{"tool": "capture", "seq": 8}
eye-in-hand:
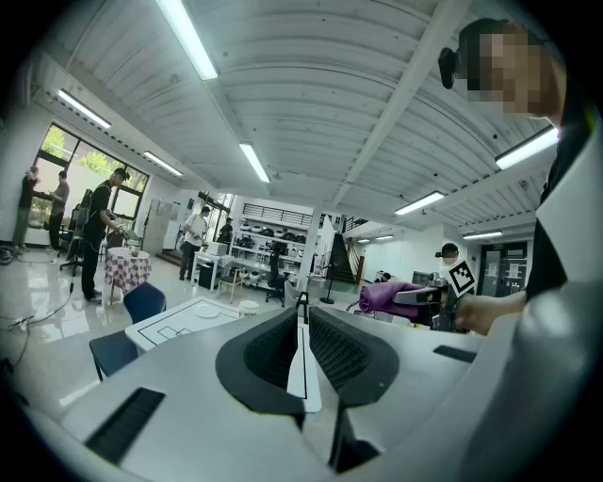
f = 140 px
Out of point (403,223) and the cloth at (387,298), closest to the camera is the cloth at (387,298).
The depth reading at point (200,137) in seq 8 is 6.8 ft.
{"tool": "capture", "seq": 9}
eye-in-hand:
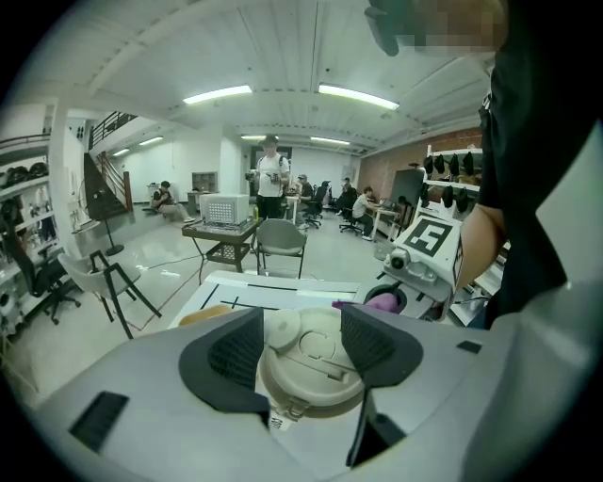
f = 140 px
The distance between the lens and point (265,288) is 1.4 ft.
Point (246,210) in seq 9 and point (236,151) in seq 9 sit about 15.0 ft from each other.
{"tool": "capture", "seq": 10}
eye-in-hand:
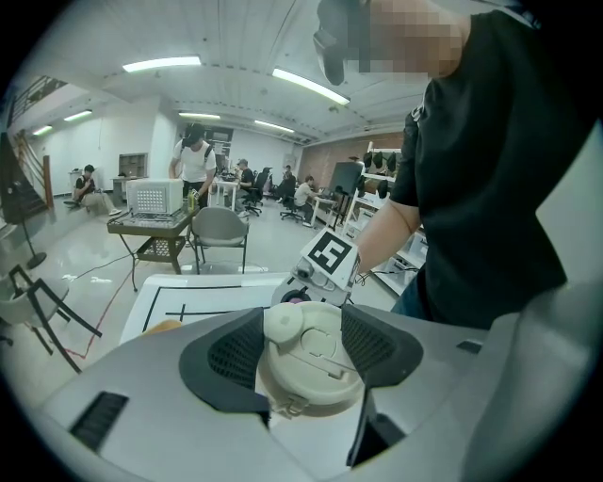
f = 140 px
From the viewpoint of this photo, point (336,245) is 0.7 ft away.
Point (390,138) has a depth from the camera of 8.0 ft.
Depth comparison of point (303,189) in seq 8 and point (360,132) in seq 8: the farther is point (303,189) in seq 8.
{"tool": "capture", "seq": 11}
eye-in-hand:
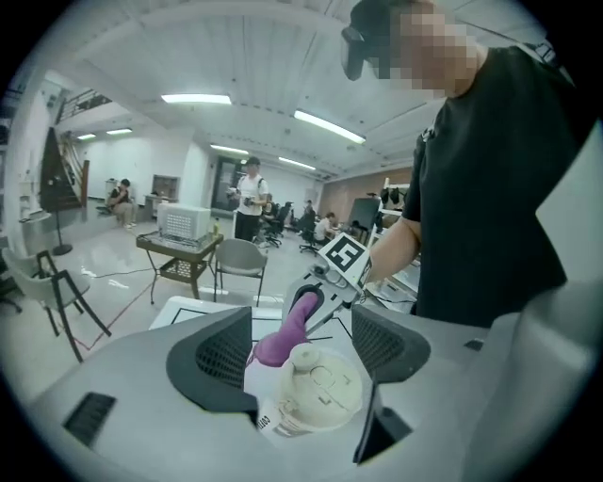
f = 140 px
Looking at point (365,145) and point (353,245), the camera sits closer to point (353,245).
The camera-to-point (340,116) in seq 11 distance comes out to 7.1 ft.
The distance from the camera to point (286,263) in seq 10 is 7.0 ft.
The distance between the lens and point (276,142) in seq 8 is 7.2 ft.
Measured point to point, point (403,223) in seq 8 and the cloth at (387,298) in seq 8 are 17.5 ft apart.
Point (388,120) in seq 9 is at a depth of 8.5 ft.
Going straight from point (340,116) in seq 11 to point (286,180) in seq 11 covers 12.3 ft.
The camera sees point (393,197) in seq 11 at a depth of 6.9 ft.
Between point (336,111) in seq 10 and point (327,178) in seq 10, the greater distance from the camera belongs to point (327,178) in seq 10.
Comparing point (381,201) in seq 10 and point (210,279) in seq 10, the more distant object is point (381,201) in seq 10.
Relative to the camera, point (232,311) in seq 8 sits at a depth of 2.9 ft.
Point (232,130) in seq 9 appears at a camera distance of 12.8 ft.
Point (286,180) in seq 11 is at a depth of 18.6 ft.
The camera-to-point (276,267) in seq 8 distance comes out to 11.2 ft.
